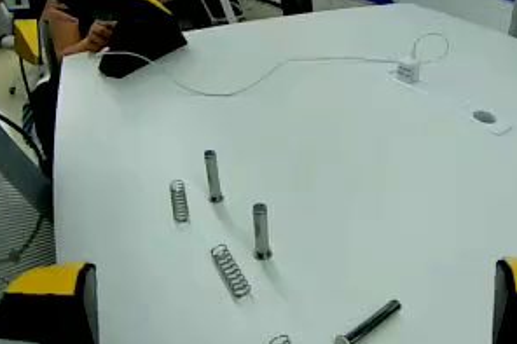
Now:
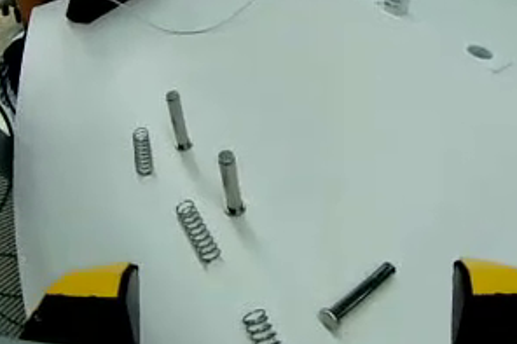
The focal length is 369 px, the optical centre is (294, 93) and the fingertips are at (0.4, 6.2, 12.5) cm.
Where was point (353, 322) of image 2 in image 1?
out of view
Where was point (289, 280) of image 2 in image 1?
[309, 312]
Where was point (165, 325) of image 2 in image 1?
out of view
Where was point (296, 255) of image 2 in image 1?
[315, 293]
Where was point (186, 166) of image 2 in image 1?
[218, 216]
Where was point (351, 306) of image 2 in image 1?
[363, 334]
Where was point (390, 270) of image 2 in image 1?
[396, 306]
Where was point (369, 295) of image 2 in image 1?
[378, 326]
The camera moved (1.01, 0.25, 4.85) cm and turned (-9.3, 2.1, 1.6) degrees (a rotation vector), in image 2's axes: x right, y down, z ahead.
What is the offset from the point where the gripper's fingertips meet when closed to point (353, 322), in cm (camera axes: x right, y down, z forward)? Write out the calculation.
Same point in image 1: out of view, so can't triangulate
Depth ≈ 19.6 cm
Right of the camera ≈ 3.7 cm
Down from the camera ≈ 14.3 cm
From the fingertips = (right, down, depth) - fingertips = (3.7, 14.3, 19.6) - (0.4, 6.2, 12.5) = (3.3, 8.1, 7.1) cm
Between the fingers? no
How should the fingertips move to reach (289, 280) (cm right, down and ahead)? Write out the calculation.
Same point in image 1: (309, 312)
Lens distortion: too large to triangulate
Depth ≈ 22.2 cm
Right of the camera ≈ -0.4 cm
Down from the camera ≈ 12.4 cm
From the fingertips = (right, down, depth) - fingertips = (-0.4, 12.4, 22.2) - (0.4, 6.2, 12.5) = (-0.8, 6.2, 9.7) cm
Between the fingers? no
